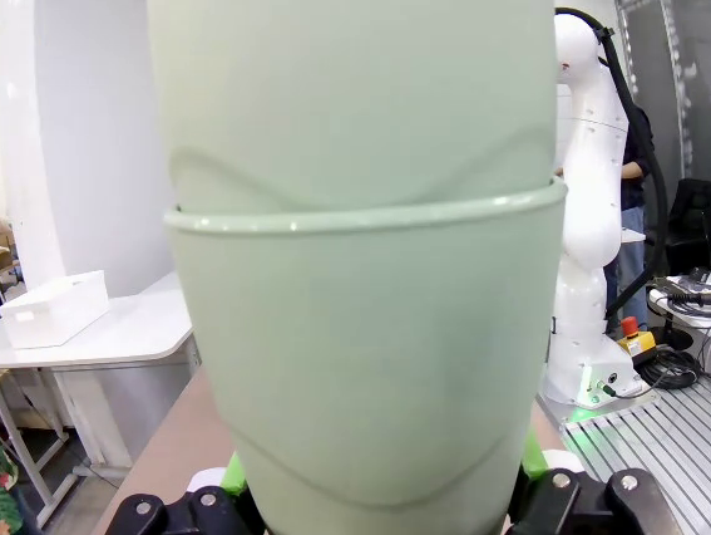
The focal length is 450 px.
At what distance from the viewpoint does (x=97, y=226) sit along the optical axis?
1966 mm

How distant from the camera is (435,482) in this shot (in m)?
0.080

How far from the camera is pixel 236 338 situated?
7.3 centimetres

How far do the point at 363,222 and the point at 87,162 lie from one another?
7.633 ft

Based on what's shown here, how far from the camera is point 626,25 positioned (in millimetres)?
3077

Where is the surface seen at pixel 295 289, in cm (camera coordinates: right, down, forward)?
(-0.9, 0.3, 6.5)

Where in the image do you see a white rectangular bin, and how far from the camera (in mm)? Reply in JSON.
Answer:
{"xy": [55, 309], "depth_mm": 1156}

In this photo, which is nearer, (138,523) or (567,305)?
(138,523)

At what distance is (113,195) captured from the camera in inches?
84.60

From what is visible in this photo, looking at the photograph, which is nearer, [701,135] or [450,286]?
[450,286]

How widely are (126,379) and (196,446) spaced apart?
1.694 metres

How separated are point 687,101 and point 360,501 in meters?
3.772

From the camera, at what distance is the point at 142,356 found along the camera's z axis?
1.035m

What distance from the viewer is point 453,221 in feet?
0.202

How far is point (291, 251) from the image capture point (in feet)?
0.206

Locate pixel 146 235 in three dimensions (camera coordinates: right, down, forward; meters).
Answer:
(-1.215, -0.194, 2.447)

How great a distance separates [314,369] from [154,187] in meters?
2.906

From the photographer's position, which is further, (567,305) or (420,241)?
(567,305)
